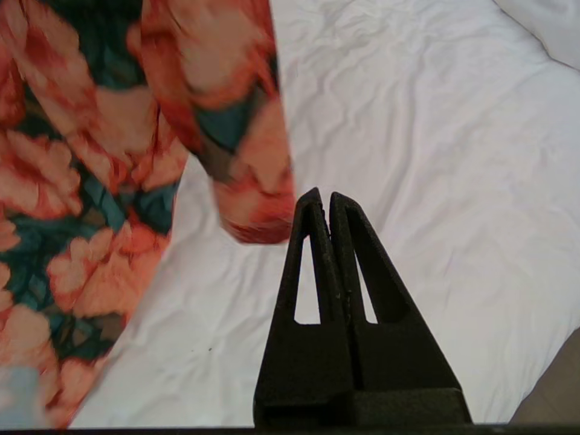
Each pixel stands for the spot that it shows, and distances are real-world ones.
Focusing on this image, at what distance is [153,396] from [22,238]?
0.722 ft

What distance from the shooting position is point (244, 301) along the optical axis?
0.466m

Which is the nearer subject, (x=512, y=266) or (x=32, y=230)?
(x=32, y=230)

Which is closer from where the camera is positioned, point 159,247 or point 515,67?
point 159,247

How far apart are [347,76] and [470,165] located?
23.0cm

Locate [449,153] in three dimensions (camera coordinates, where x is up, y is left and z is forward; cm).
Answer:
(9.7, -24.0, 57.7)

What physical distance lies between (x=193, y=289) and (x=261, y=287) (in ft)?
0.265

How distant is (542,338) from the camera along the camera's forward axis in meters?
0.522

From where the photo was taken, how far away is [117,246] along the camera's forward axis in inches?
16.73

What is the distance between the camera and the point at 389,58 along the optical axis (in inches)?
24.06

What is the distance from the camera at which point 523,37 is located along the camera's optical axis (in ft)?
2.244

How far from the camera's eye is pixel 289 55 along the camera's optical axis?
580mm

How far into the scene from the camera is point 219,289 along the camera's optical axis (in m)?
0.466

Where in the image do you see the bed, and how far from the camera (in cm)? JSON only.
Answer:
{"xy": [454, 180], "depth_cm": 56.3}

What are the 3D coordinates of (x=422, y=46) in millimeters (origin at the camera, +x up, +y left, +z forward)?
(283, -218, 633)

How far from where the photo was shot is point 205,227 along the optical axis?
483 millimetres

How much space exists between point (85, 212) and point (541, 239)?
610 mm

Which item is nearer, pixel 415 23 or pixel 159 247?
pixel 159 247
